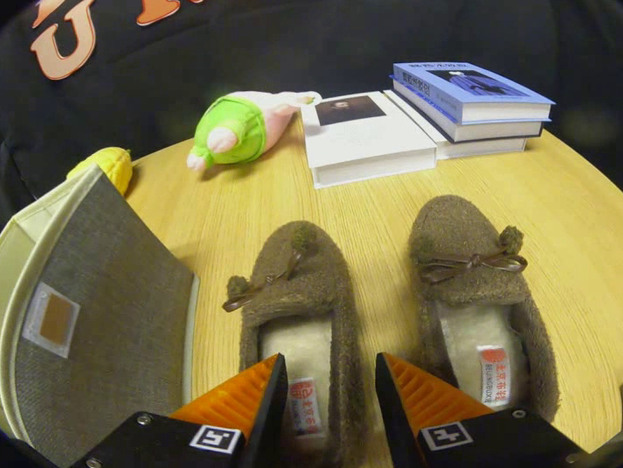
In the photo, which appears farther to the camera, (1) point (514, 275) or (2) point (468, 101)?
(2) point (468, 101)

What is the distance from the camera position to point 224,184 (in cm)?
40.8

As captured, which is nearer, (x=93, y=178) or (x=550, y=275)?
(x=93, y=178)

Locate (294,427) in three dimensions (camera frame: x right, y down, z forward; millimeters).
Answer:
(-12, 120, 122)

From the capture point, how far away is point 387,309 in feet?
0.691

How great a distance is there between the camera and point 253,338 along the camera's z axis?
0.162 metres

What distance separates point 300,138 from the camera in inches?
18.62

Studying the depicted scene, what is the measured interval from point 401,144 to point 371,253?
172 millimetres

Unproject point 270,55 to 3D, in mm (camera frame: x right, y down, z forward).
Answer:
(-104, -476, 540)

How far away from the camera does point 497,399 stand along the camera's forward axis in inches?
4.17

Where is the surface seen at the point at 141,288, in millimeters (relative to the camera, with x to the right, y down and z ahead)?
(-128, 45, 185)

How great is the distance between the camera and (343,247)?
0.269m

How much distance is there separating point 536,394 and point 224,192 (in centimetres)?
41.8

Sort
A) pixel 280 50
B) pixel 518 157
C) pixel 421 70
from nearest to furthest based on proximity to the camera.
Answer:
pixel 518 157
pixel 421 70
pixel 280 50

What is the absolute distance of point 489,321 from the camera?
0.462 ft

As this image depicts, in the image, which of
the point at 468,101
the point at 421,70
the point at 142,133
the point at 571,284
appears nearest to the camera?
the point at 571,284

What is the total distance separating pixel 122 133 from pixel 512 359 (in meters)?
0.928

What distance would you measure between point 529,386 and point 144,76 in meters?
0.885

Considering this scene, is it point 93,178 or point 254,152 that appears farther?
point 254,152

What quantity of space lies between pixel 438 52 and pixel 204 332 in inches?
31.70

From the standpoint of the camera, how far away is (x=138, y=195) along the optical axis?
0.465m

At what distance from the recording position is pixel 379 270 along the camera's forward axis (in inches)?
9.45

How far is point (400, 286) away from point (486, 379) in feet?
0.381
